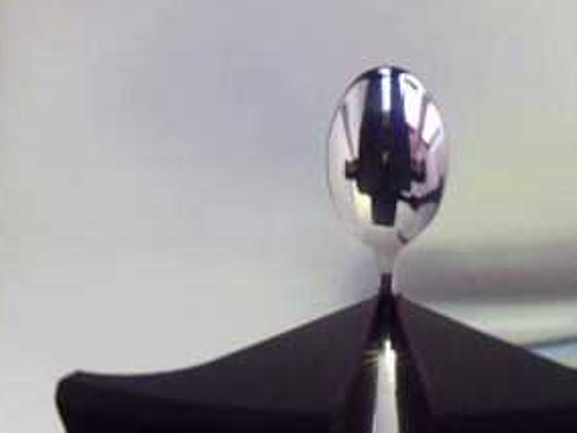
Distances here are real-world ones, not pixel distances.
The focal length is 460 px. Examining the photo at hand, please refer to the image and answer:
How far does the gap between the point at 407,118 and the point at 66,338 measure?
0.207 m

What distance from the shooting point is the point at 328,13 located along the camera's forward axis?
19.3 centimetres

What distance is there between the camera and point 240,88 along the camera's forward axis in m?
0.200

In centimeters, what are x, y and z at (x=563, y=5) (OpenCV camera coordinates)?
(12.9, -10.4, 17.7)

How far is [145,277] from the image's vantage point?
0.687 ft

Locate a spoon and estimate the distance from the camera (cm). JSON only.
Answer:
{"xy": [385, 169], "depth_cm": 9.8}

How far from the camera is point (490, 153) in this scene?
0.186 metres

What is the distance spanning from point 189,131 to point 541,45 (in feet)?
0.549

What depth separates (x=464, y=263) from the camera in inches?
7.48

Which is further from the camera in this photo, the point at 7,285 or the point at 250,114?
the point at 7,285

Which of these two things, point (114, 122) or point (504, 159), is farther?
point (114, 122)

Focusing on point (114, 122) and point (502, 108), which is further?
point (114, 122)

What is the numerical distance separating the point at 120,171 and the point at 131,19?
7.4cm

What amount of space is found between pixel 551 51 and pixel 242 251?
0.169 meters

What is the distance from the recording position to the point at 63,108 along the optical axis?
0.698ft

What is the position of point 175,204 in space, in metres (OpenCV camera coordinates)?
(-0.051, -0.005, 0.206)

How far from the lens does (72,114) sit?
0.212 meters

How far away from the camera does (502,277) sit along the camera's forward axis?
0.188 metres
